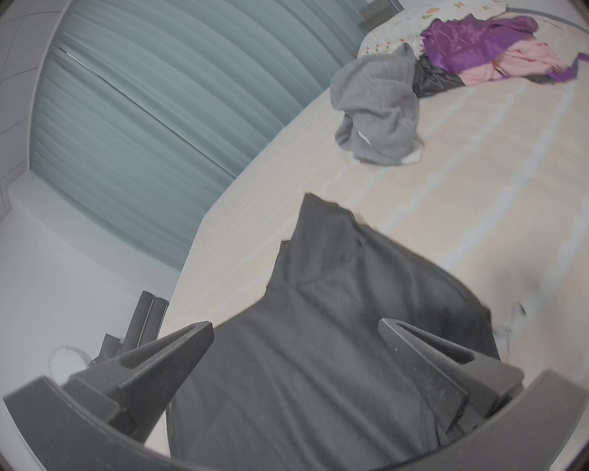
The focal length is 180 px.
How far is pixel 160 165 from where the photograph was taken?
1.304 metres

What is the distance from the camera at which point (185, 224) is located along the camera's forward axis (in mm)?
1759

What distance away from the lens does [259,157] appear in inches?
38.69

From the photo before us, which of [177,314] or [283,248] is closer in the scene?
[283,248]

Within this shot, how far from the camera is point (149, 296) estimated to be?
1742mm

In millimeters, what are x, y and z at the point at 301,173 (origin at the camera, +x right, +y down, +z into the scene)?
(19, -155, 437)

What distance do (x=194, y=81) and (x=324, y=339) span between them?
1.585 meters

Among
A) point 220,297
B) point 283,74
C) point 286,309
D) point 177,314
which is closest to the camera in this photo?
point 286,309

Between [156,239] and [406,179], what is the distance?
96.35 inches

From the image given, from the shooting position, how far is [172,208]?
1.607m

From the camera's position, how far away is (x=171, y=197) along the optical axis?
1.522m

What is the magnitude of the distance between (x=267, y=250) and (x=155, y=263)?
253.1 centimetres

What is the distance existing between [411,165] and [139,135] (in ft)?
6.004

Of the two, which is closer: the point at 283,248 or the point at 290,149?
the point at 283,248

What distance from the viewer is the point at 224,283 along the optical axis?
1.392ft

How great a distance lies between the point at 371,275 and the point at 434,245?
0.223ft

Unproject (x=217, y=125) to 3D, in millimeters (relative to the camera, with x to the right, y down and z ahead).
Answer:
(-577, -827, 1171)

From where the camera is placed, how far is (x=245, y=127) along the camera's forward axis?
1216 millimetres

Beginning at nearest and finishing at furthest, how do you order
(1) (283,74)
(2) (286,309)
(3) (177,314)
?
(2) (286,309), (3) (177,314), (1) (283,74)

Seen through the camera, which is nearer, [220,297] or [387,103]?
[387,103]

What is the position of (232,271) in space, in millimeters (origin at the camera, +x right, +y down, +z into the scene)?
(-151, 88, 426)

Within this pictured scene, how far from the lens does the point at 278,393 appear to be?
167mm

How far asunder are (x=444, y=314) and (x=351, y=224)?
141mm
